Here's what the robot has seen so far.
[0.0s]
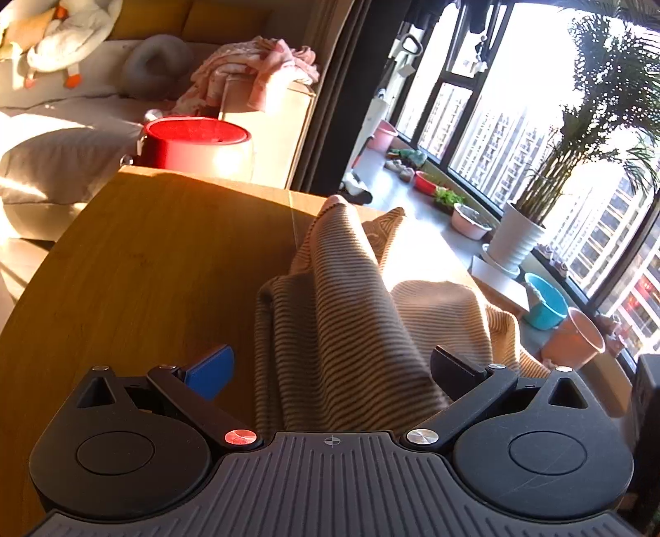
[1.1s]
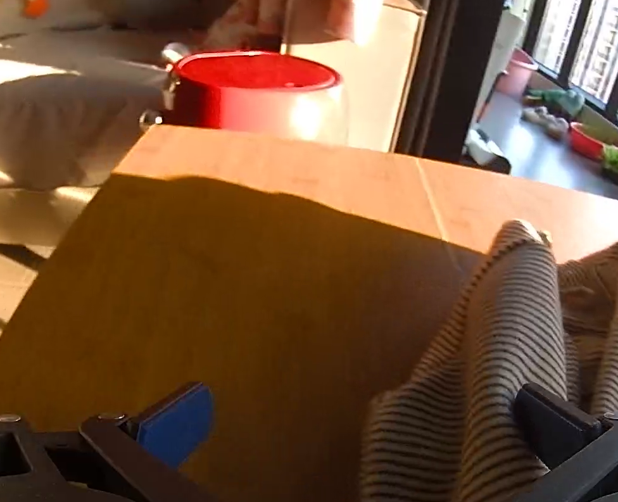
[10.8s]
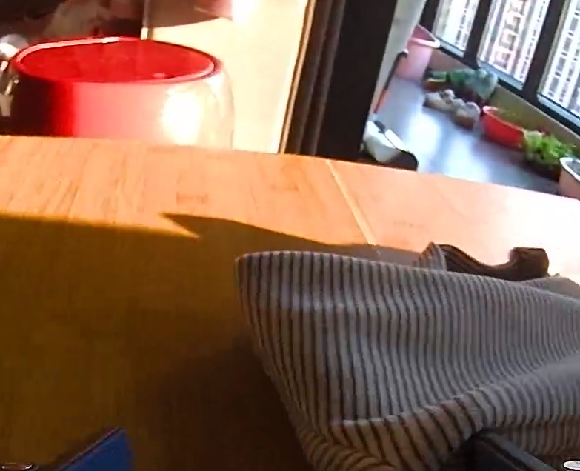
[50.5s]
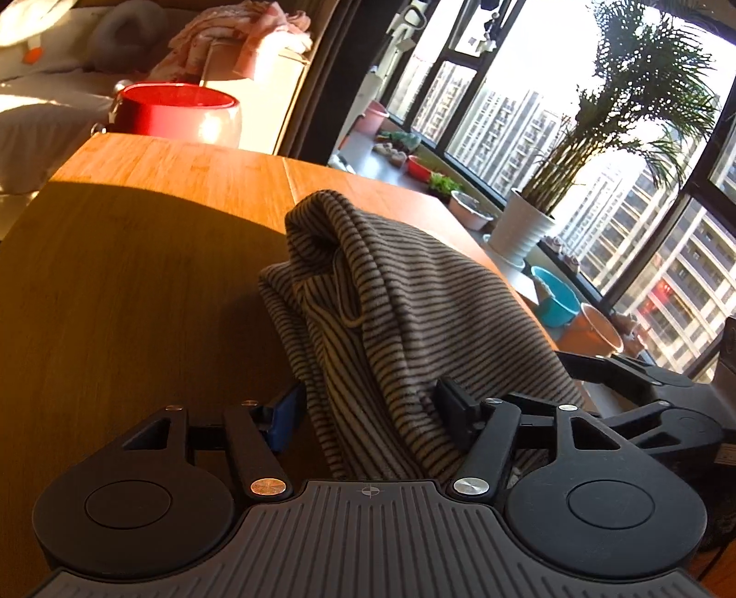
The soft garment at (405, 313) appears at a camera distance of 0.139 metres.
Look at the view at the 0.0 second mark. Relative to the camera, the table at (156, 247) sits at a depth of 0.278 metres.
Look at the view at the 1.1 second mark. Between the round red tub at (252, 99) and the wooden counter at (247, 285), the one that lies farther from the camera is the round red tub.
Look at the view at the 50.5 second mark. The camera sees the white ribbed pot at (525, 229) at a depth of 1.742 metres.
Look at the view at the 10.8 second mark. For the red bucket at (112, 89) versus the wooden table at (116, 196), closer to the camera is the wooden table.
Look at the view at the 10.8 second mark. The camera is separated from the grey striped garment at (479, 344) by 0.180 metres.
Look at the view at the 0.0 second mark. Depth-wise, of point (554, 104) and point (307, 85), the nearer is point (307, 85).
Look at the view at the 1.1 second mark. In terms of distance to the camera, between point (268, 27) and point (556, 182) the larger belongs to point (556, 182).
